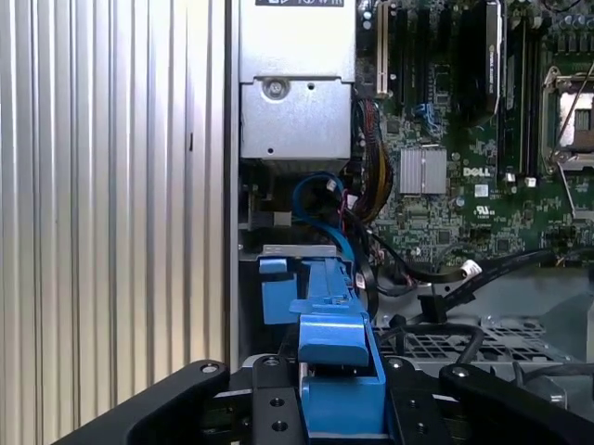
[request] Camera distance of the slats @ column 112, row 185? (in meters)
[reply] Approximately 0.376 m.
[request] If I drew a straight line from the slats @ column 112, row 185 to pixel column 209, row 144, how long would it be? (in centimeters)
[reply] 10.9 cm or so.
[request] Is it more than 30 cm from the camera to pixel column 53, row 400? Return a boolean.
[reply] True
